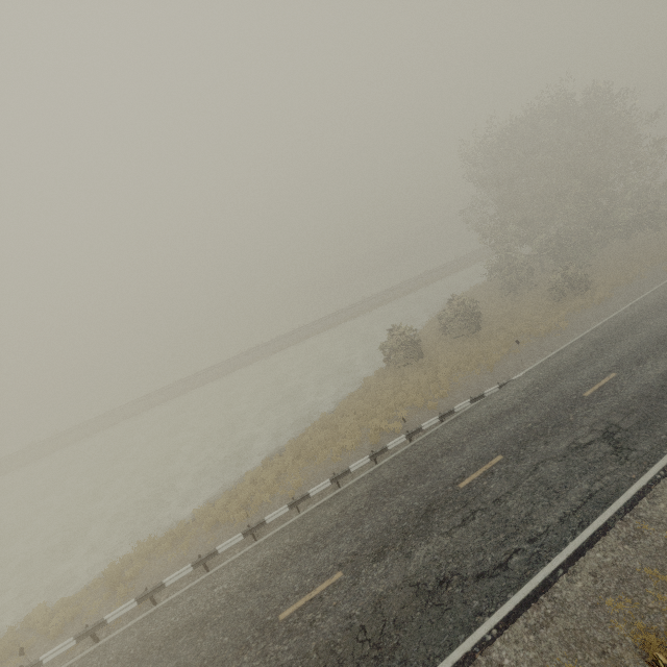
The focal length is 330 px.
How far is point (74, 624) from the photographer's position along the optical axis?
1306cm

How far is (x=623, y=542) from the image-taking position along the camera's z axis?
9.19 meters

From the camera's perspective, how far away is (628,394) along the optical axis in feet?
45.7

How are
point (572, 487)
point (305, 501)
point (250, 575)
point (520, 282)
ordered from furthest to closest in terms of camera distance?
point (520, 282)
point (305, 501)
point (250, 575)
point (572, 487)

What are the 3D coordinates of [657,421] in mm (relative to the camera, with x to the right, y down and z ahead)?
(11894, 3237, 12258)

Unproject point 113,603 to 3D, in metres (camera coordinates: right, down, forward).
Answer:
(-8.83, 10.84, 13.37)

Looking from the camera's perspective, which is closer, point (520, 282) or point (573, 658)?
point (573, 658)

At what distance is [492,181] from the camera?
2952cm

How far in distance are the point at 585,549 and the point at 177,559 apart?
15.2m

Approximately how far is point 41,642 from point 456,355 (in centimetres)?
2465

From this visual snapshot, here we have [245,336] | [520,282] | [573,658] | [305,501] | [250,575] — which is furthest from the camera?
[245,336]

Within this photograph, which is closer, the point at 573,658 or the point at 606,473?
the point at 573,658

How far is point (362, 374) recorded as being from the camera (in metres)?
27.0

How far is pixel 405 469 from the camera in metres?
14.4

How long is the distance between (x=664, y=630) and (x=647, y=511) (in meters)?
3.29

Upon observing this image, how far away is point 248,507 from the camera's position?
16.0m

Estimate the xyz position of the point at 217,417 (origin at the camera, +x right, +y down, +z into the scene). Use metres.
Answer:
(-10.38, 7.49, 29.78)

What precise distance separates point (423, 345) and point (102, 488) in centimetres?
2680

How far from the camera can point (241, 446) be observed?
906 inches

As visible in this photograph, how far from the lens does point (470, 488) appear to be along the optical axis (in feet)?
40.2

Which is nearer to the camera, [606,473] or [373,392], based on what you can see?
[606,473]
